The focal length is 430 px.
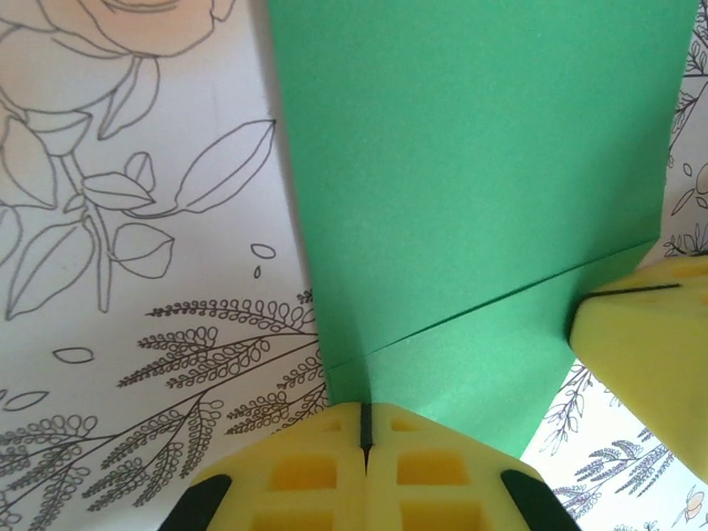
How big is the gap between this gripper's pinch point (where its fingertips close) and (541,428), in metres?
0.06

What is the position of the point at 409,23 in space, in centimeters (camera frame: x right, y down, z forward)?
(0.9, -4.1, 7.3)

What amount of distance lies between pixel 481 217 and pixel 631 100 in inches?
1.79

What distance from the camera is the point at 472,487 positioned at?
0.06 m

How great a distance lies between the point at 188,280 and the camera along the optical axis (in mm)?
73

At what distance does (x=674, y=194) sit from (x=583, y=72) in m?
0.05

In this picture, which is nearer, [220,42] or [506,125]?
[220,42]

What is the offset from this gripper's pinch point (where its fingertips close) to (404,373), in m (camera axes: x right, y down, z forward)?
(0.008, -0.011, 0.001)

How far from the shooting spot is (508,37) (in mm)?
80

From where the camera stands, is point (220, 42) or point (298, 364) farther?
point (298, 364)

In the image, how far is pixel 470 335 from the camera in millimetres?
98

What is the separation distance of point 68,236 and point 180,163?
2.0cm

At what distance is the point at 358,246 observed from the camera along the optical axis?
82mm

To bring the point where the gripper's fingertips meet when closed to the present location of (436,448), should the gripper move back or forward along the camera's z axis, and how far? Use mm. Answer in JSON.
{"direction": "back", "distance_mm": 23}

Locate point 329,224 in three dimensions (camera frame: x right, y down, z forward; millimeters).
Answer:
(-5, -8, 79)

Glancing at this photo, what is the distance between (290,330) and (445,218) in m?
0.04

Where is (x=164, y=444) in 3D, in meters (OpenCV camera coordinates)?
(-0.036, 0.033, 0.080)

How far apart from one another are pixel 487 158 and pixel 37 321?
84 millimetres

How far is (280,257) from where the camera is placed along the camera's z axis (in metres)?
0.08

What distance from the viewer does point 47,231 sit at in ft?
0.21

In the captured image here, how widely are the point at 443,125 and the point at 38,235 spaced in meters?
0.07

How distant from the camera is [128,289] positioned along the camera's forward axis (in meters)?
0.07

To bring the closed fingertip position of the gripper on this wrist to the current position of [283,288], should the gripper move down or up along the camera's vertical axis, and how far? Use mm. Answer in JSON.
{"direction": "up", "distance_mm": 30}

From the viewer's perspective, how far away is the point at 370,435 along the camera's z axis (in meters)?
0.07
